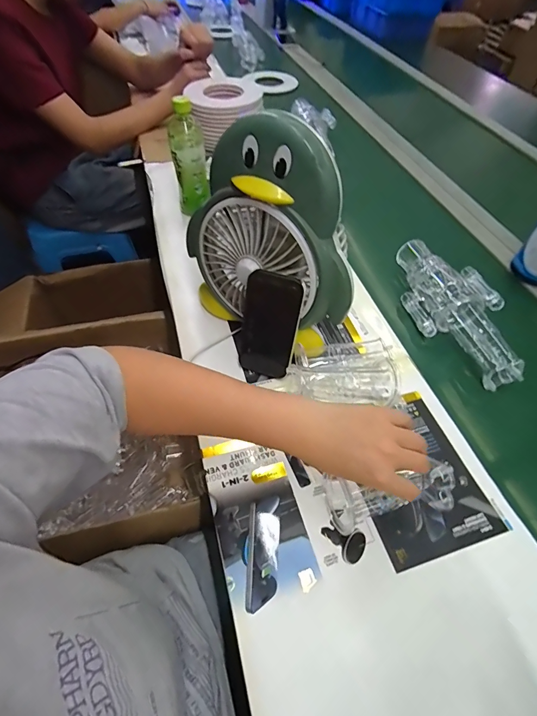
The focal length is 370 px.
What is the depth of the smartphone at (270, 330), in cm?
50.1
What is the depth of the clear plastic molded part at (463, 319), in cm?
60.5
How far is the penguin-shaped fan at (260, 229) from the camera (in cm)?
49.5
